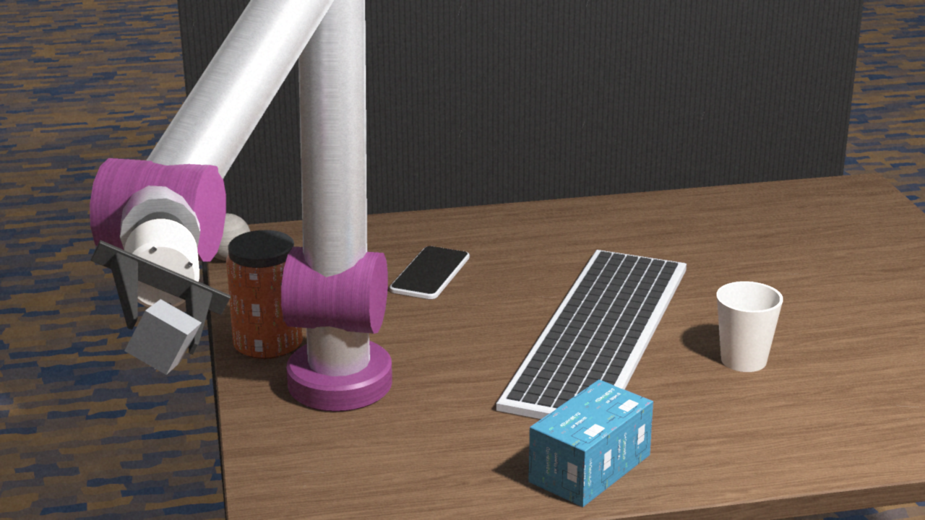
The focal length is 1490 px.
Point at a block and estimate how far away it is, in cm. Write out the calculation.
Position in the image: (162, 336)
Edges: (147, 363), (178, 309)
Apparent span = sqrt((178 - 147)^2 + (363 - 309)^2) = 62 px
Actual span ≈ 5.1 cm
Distance = focal length * actual span / apparent span = 1490 * 5.1 / 62 = 122.6 cm
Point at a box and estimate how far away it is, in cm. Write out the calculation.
Position in the image: (590, 442)
Edges: (534, 484), (645, 398)
Apparent span = sqrt((645 - 534)^2 + (484 - 398)^2) = 140 px
Actual span ≈ 15.5 cm
Distance = focal length * actual span / apparent span = 1490 * 15.5 / 140 = 165.0 cm
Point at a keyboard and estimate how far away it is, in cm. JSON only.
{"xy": [594, 332], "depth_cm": 189.3}
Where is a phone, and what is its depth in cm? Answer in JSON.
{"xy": [429, 272], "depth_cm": 205.9}
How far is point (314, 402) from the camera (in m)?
1.750
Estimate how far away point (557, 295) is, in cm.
201.3
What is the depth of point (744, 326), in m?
1.794
